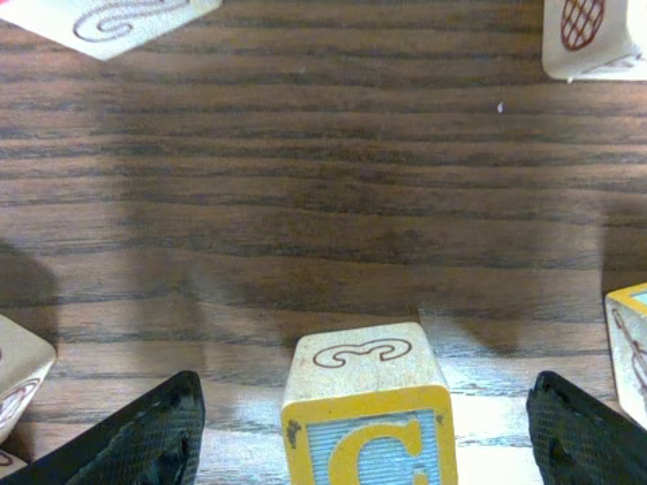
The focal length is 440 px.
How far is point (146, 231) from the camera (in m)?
0.098
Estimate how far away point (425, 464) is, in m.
0.076
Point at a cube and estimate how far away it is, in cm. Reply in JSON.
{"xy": [367, 408], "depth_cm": 7.4}
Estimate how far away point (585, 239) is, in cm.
10.2
